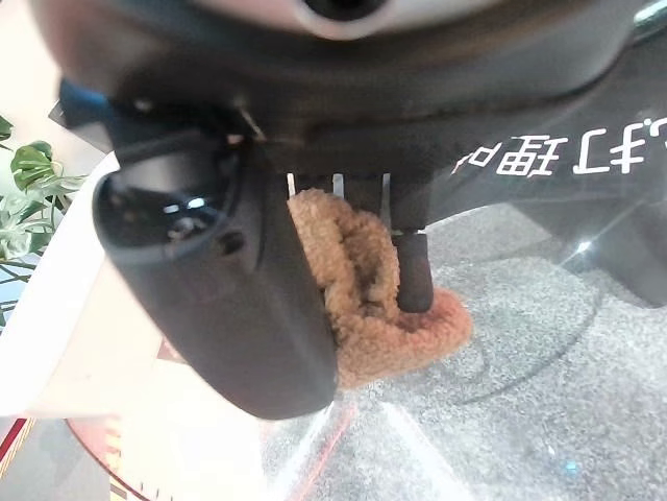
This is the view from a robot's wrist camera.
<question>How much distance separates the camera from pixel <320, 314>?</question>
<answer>2.8 inches</answer>
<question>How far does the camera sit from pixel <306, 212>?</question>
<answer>3.6 inches</answer>
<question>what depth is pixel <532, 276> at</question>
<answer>7.6 inches</answer>
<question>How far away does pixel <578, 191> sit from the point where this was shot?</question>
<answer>6.0 inches</answer>
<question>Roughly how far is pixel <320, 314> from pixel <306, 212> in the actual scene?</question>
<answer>1.3 inches</answer>
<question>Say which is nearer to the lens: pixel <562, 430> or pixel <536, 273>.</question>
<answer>pixel <562, 430></answer>
